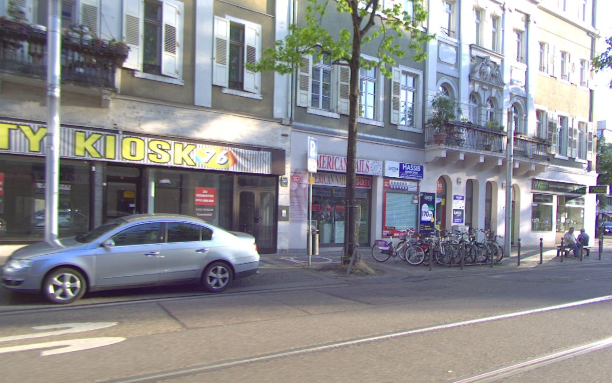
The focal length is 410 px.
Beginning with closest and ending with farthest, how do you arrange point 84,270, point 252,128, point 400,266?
point 84,270
point 400,266
point 252,128

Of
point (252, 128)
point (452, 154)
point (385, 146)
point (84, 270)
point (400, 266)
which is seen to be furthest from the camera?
point (452, 154)

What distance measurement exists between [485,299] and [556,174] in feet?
70.6

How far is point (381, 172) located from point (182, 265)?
11.3 m

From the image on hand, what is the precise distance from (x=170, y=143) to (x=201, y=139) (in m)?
1.02

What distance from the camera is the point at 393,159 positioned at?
17.8 meters

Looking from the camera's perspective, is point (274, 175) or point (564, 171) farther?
point (564, 171)

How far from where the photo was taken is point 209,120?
43.7 feet

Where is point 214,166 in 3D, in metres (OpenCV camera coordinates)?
(-2.96, -0.77, 13.13)

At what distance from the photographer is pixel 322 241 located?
53.1 feet

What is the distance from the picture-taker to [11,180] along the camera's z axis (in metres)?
15.4

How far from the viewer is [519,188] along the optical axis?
23106 millimetres

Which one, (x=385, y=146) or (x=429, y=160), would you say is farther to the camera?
(x=429, y=160)

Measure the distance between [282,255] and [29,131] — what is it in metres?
7.78

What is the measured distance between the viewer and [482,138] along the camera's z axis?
20.6 m

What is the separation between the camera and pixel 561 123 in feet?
84.7

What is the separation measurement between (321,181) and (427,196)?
19.2ft

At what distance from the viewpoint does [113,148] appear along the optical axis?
37.9 feet

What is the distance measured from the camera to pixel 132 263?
287 inches

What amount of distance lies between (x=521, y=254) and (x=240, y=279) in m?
13.0

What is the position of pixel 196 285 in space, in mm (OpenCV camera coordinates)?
(-2269, 1858, 8298)

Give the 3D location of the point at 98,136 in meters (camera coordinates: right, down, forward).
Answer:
(-5.79, -1.45, 11.34)

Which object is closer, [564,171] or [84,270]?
[84,270]
